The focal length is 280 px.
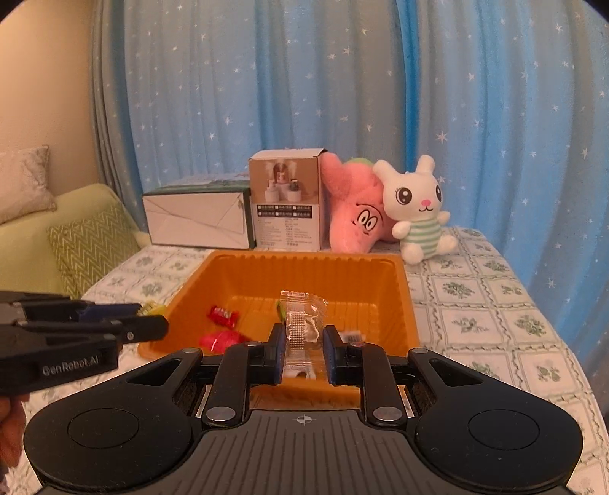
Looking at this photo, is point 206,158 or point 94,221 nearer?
point 206,158

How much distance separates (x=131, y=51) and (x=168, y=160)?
2.002 feet

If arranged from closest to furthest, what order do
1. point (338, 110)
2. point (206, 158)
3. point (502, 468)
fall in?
1. point (502, 468)
2. point (338, 110)
3. point (206, 158)

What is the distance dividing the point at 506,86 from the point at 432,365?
2.425 feet

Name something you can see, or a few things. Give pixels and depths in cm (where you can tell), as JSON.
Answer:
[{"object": "clear wrapped snack", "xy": [302, 320]}, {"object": "tray", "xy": [304, 259], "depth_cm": 38.0}]

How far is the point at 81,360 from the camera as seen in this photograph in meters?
0.100

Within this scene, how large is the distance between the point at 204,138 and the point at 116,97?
68.3 cm

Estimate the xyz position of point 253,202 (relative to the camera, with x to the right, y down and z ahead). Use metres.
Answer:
(-0.096, -0.118, 0.535)

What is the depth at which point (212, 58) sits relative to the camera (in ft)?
2.348

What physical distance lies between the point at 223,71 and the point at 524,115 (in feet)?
2.853

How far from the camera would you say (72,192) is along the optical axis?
1.025 metres

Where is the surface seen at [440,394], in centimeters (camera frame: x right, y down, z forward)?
(3.5, 3.3, 6.1)

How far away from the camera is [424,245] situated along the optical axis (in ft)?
1.505

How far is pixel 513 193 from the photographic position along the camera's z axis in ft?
1.859

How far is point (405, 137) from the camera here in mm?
589

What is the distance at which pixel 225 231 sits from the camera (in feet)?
1.819

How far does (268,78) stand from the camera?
740 millimetres

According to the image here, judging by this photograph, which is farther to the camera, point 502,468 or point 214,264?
point 214,264
